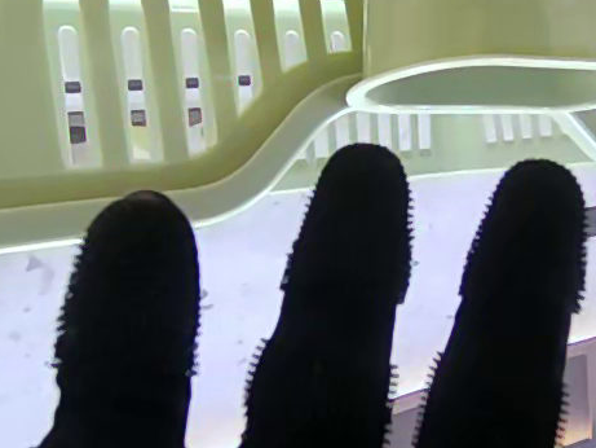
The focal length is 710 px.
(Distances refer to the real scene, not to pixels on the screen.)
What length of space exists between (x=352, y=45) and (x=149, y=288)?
217mm

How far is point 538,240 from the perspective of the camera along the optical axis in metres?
0.100

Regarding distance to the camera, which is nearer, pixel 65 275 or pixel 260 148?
pixel 260 148

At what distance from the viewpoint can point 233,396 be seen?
658 mm

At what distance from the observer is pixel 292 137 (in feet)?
0.875

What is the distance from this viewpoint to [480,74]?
11.07 inches

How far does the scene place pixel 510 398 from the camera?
94mm

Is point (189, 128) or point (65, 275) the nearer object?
point (189, 128)

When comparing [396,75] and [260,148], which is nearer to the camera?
[396,75]

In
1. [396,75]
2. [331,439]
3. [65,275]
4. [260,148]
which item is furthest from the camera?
[65,275]

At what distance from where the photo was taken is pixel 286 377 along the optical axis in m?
0.095

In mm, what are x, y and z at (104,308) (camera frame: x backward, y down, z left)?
(-96, 11, 24)

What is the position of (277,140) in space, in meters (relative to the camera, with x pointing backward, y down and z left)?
(-0.265, -0.031, 0.006)

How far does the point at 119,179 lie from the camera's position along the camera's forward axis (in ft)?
0.842

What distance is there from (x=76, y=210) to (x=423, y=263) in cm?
50.1

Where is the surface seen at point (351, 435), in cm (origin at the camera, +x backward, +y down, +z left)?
(-9.2, 2.7, -0.7)

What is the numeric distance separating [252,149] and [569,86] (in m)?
0.138

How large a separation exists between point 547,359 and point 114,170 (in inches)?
7.55

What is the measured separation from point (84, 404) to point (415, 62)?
0.175 m

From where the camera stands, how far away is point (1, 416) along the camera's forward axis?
1.885ft

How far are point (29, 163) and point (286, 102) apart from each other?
90 millimetres

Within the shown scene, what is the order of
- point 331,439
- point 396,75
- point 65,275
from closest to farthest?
point 331,439
point 396,75
point 65,275

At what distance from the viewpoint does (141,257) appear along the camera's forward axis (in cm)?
9.8
